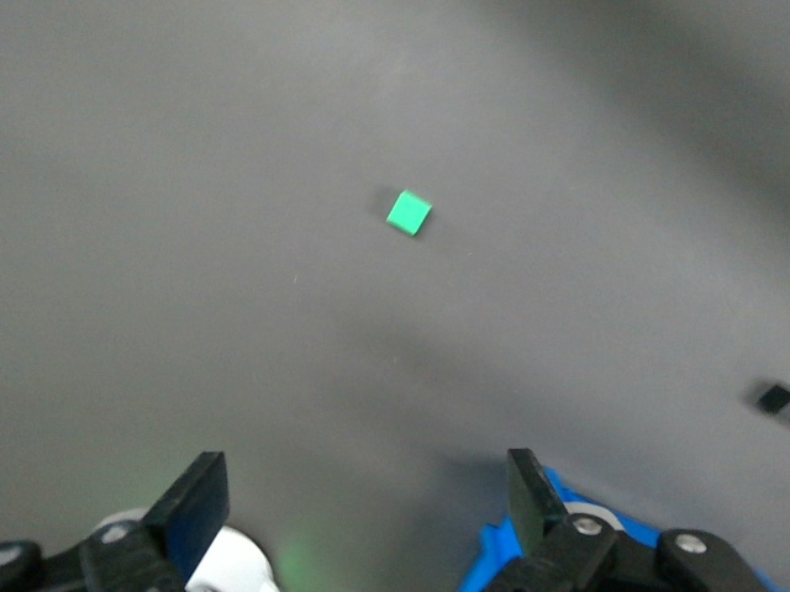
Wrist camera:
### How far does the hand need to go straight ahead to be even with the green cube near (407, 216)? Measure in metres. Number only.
0.40

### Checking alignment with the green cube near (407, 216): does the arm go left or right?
right

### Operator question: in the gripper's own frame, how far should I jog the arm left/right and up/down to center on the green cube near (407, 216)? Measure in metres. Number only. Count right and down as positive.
[0.02, -0.13]

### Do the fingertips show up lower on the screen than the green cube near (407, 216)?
yes

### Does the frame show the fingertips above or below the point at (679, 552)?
above

